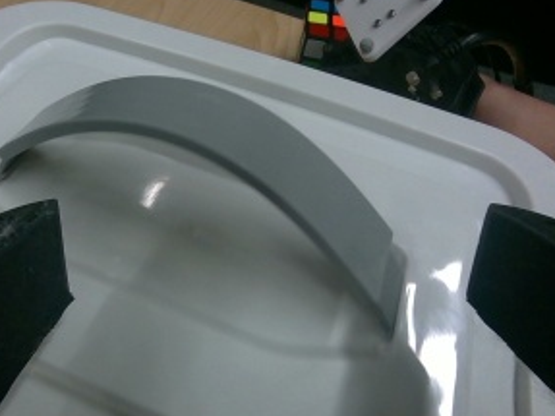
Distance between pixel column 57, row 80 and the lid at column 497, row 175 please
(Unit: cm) 17.7
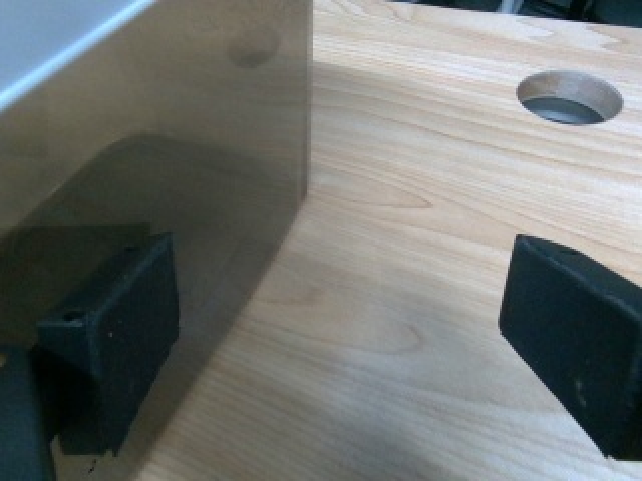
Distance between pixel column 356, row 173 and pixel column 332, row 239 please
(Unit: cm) 4.2
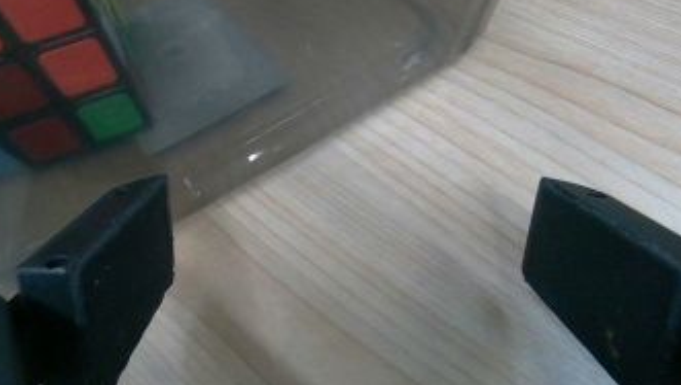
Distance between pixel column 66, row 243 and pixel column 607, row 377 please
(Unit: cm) 11.3
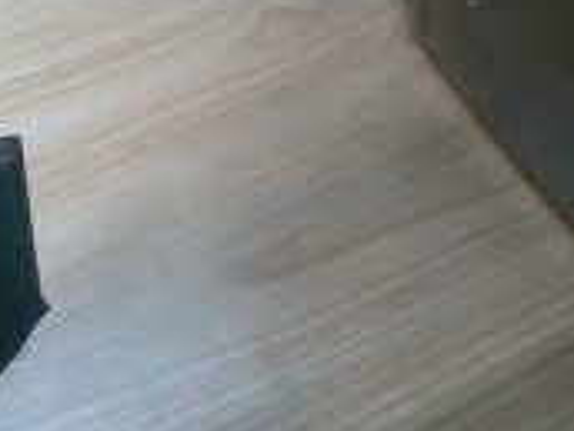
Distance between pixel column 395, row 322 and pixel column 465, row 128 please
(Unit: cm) 5.1
